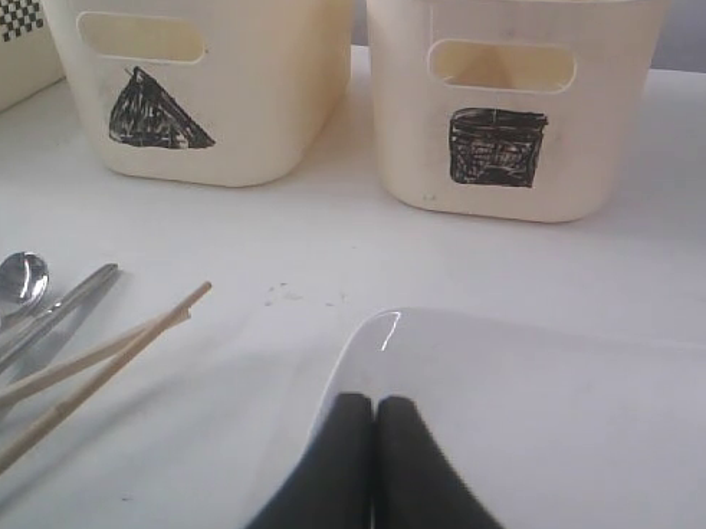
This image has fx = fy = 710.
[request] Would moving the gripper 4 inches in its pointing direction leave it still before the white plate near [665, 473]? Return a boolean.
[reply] true
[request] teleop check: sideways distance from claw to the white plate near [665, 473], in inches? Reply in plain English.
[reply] My estimate is 5.1 inches right.
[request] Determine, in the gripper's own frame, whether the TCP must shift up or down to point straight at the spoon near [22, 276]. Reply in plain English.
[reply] For pointing at the spoon near [22, 276], the required vertical shift in the gripper frame is down.
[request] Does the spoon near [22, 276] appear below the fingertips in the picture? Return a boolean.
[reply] False.
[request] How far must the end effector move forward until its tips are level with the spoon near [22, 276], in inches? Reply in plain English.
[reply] 10.8 inches.
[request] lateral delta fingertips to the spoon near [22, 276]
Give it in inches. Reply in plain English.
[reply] Close to 7.7 inches left.
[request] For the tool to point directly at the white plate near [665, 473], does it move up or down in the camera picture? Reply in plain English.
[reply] Shift down, then it points at the white plate near [665, 473].
